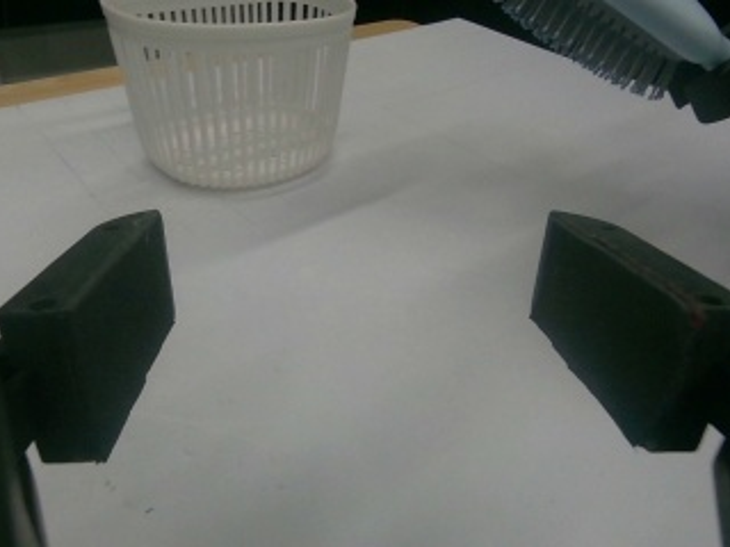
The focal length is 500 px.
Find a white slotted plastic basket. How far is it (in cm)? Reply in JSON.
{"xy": [233, 64], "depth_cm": 24.4}
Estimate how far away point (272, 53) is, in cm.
24.6
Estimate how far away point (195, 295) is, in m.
0.229
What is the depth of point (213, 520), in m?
0.153
